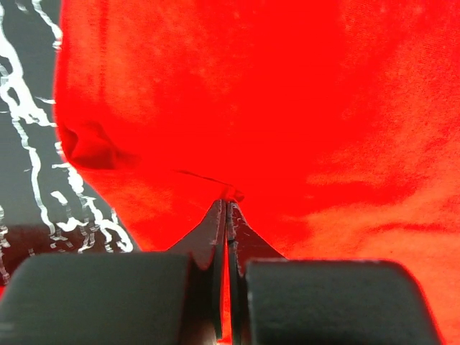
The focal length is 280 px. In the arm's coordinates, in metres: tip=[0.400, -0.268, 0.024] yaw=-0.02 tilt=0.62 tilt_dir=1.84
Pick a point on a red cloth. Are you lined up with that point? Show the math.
Red cloth: at (317, 109)
Going straight down, the gripper lands at: (231, 204)
Offset right in the image ≈ 0.042 m
Offset up in the image ≈ 0.053 m
Image right, in the arm's axes = (cos(yaw), sin(yaw)) = (cos(-0.02), sin(-0.02)) = (1.000, -0.020)
Image up, in the arm's axes = (-sin(yaw), cos(yaw)) = (0.020, 1.000)
Move = offset right × image right + offset up × image up = 0.042 × (1.000, -0.020) + 0.053 × (0.020, 1.000) = (0.043, 0.052) m
Goal = tip + move = (0.400, -0.268) + (0.043, 0.052) = (0.443, -0.216) m
Length of the move = √(0.043² + 0.052²) = 0.067 m
Lined up (within 0.02 m)? 0.067 ≥ 0.02, so no
